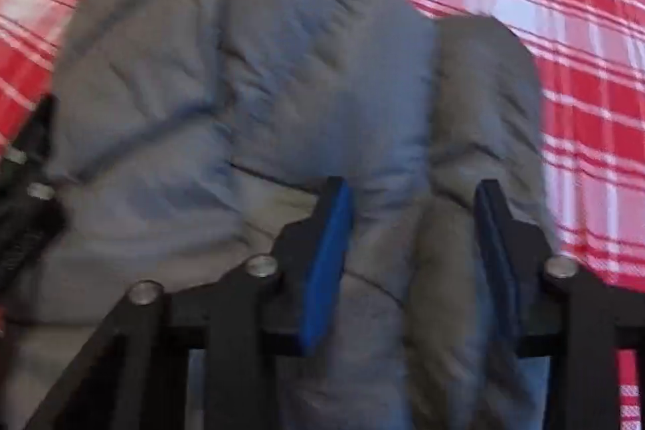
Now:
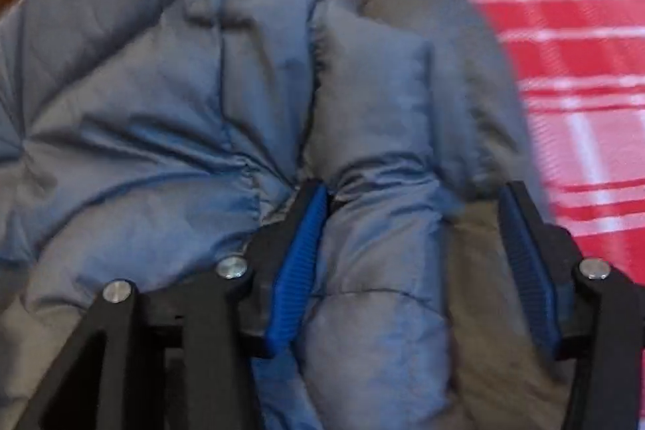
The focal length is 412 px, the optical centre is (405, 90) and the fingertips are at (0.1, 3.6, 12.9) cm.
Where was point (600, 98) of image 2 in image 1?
[628, 181]
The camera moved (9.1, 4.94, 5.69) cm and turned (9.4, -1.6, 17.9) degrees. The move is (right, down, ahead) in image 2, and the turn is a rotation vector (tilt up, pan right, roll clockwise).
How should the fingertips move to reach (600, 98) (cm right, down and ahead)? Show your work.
In image 1: (628, 181)
Lens distortion: too large to triangulate
Depth by eye: about 19.0 cm
Right of the camera: about 9.8 cm
Down from the camera: about 0.4 cm
Offset = (right, down, depth) - fingertips = (9.8, 0.4, 19.0) - (0.1, 3.6, 12.9) = (9.7, -3.2, 6.1) cm
Between the fingers? no
